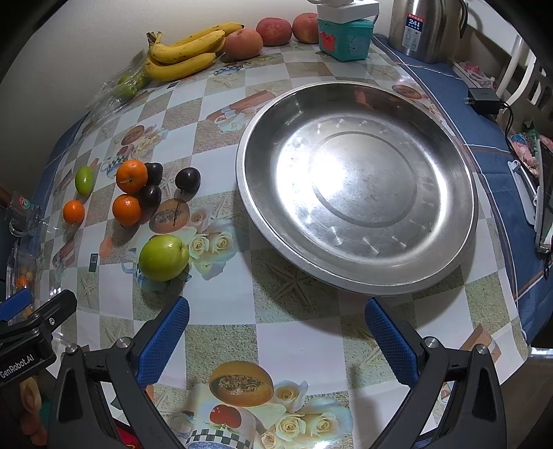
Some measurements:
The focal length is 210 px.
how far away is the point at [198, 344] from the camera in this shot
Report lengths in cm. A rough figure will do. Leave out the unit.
15
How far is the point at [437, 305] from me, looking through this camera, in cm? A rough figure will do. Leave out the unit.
14
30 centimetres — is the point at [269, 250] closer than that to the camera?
Yep
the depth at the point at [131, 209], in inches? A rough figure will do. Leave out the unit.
7
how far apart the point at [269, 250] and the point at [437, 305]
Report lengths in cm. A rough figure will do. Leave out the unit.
16
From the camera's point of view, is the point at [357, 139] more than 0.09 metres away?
Yep
